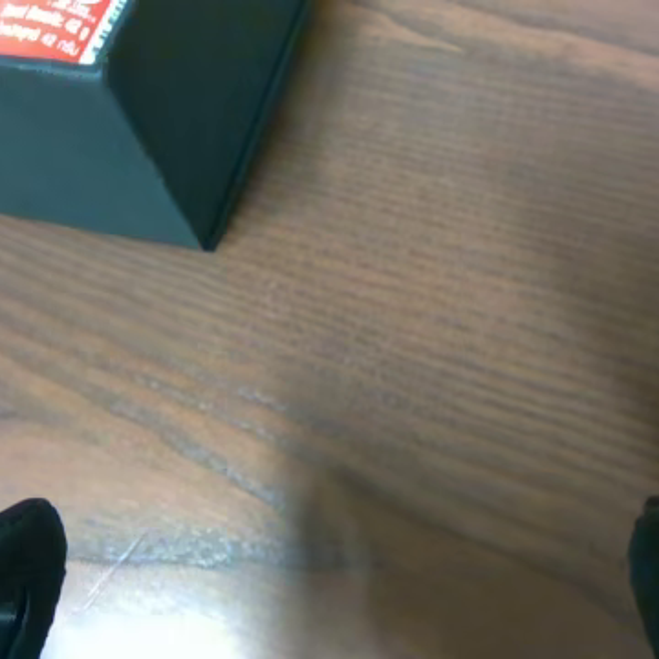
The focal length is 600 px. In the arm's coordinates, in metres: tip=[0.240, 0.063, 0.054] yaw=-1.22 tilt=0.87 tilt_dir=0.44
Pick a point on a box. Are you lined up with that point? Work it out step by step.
Box: pixel (90, 134)
Going straight down, the gripper lands at: (363, 567)
Offset right in the picture ≈ -0.066 m
Offset up in the picture ≈ 0.099 m
Picture right, in the arm's axes = (cos(yaw), sin(yaw)) = (cos(-1.22), sin(-1.22)) = (0.344, -0.939)
Picture up, in the arm's axes = (-sin(yaw), cos(yaw)) = (0.939, 0.344)
Move = offset right × picture right + offset up × picture up = -0.066 × (0.344, -0.939) + 0.099 × (0.939, 0.344) = (0.070, 0.096) m
Target = tip + move = (0.240, 0.063) + (0.070, 0.096) = (0.310, 0.159) m
Distance to move = √(0.070² + 0.096²) = 0.119 m
Lined up (within 0.02 m)? 0.119 ≥ 0.02, so no
